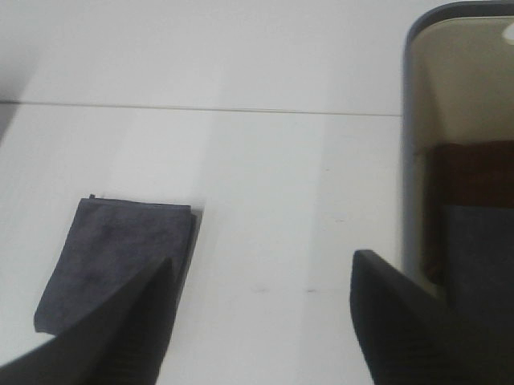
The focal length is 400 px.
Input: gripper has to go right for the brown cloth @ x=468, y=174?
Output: yes
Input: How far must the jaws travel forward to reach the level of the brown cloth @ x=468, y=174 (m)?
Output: 0.303
